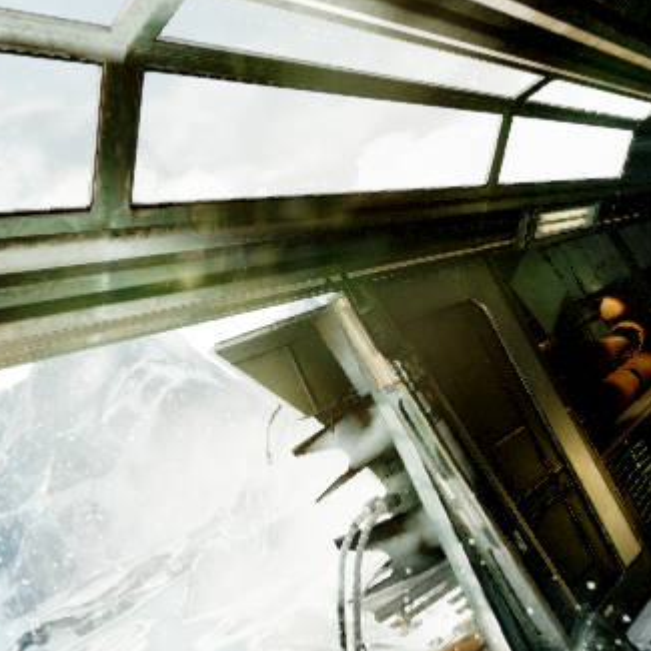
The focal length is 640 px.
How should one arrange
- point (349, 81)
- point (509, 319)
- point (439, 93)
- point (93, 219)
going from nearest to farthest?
point (93, 219) < point (349, 81) < point (439, 93) < point (509, 319)

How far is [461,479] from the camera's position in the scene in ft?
12.8

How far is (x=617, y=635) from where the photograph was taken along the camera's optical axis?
13.1 ft

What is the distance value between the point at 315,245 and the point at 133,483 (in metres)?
47.7

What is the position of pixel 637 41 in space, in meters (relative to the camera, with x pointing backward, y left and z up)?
(-4.91, -2.42, 2.24)

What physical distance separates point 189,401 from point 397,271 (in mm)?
49369

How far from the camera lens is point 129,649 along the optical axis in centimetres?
1677

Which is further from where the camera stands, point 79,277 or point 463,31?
point 463,31

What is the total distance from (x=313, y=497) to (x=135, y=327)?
16.9 meters

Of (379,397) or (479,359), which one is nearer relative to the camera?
(379,397)

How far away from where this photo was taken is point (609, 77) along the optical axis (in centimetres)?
548

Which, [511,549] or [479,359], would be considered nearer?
[511,549]

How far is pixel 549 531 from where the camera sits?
462 centimetres

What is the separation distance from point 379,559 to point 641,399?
4634 mm

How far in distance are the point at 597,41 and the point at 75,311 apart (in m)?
4.08

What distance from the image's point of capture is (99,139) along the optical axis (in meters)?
2.43

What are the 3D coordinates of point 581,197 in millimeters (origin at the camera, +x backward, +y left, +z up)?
(-7129, -2784, 1453)

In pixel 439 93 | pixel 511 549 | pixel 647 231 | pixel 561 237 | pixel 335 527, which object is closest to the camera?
pixel 511 549

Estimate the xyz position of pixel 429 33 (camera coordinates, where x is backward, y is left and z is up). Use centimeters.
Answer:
(-333, -56, 159)

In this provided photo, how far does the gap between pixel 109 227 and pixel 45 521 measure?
1845 inches

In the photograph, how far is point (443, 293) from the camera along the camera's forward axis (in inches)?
193

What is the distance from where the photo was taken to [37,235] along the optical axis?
7.88 feet

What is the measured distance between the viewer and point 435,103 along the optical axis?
4.22 metres
